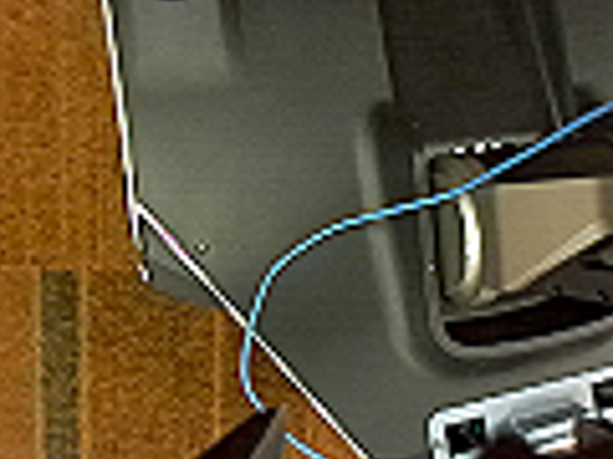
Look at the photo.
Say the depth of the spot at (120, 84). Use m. 0.377 m
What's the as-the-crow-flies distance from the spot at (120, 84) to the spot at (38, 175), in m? 0.336 m
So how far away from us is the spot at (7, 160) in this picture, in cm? 63.5 cm
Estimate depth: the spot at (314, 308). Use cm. 37.7 cm
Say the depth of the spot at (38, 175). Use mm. 641 mm
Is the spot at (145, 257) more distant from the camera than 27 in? No
